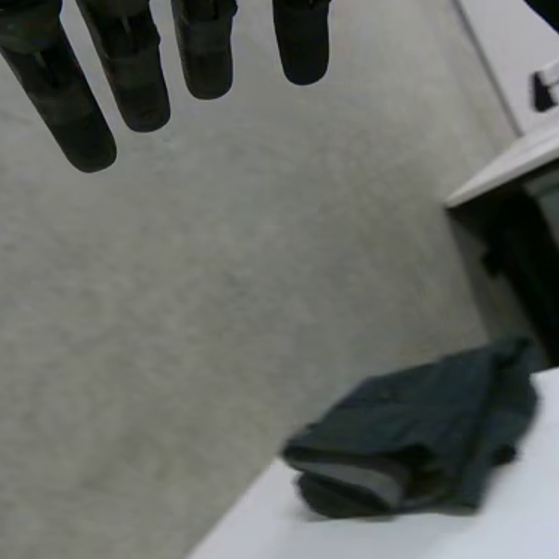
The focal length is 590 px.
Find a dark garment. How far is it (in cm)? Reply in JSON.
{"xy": [416, 440], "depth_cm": 52.5}
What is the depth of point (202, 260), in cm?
93.2
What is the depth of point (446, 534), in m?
0.51
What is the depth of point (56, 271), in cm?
73.6
